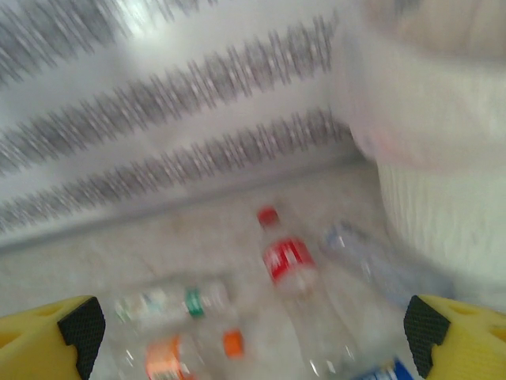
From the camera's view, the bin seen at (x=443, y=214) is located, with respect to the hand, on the right.
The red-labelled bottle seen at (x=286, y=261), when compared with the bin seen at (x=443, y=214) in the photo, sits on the left.
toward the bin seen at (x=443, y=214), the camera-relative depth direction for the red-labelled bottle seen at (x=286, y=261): closer
